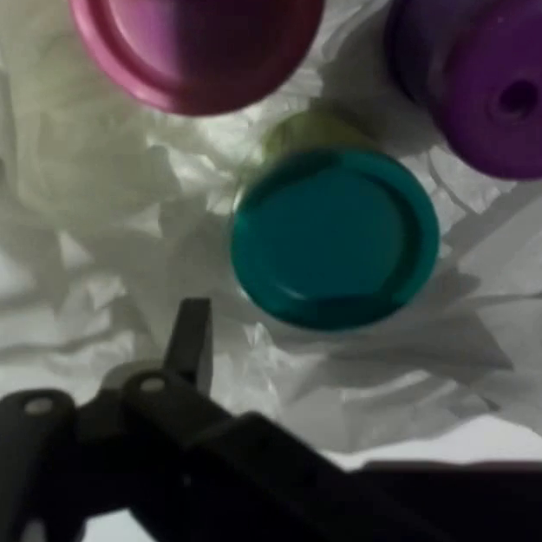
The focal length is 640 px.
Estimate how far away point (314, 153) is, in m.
0.16
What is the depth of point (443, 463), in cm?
28.1
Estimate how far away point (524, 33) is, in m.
0.13
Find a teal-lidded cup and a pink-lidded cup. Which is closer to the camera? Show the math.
Teal-lidded cup: pixel (336, 240), depth ≈ 16.5 cm
Pink-lidded cup: pixel (196, 14), depth ≈ 12.5 cm
Comparison: 12.5 < 16.5
Answer: pink-lidded cup
